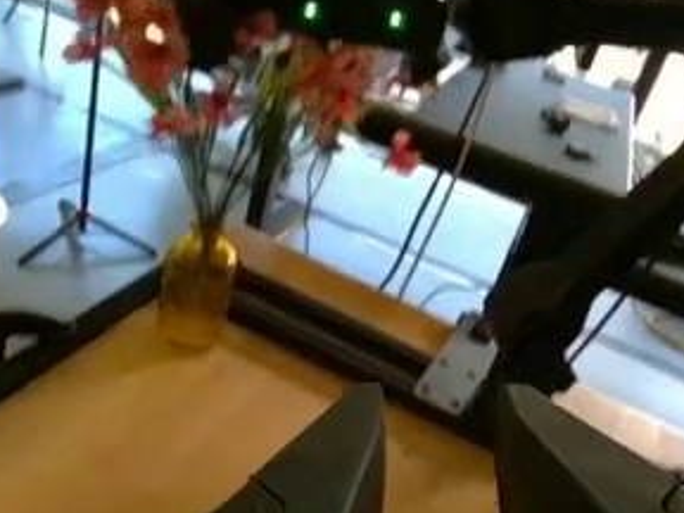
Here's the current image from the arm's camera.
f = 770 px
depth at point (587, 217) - 100 centimetres
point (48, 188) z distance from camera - 257 centimetres
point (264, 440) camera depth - 66 centimetres
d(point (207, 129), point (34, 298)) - 168 centimetres
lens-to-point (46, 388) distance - 64 centimetres
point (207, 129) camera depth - 57 centimetres
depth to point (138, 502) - 57 centimetres
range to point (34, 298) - 207 centimetres
